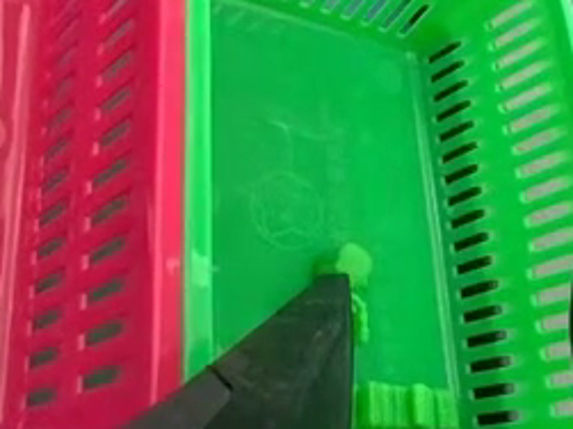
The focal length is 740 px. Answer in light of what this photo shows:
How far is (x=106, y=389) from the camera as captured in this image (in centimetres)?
12.2

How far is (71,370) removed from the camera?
0.134 m

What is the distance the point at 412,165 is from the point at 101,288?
118 millimetres

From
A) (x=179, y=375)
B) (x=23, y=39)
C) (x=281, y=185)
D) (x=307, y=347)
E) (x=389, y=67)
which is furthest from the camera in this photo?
(x=389, y=67)

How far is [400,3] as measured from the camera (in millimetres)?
220

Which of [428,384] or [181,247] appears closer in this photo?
[181,247]

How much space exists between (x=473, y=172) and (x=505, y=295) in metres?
0.039

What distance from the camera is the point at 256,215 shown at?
191 mm

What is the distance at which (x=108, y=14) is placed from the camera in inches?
5.98

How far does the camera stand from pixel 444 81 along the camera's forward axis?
22.9 centimetres

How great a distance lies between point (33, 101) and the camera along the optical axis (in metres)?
0.172

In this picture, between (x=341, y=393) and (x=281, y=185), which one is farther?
(x=281, y=185)

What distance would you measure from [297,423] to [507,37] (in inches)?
6.64

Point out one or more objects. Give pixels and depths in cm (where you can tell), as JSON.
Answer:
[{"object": "small green trinket", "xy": [354, 274]}, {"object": "green basket", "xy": [523, 53], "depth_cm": 20.6}]

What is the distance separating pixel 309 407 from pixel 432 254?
14.3 centimetres

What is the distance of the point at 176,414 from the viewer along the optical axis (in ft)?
0.224

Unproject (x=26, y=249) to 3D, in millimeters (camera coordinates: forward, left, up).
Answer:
(159, 52, -7)

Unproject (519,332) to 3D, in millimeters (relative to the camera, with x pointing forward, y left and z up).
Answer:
(193, -62, -31)
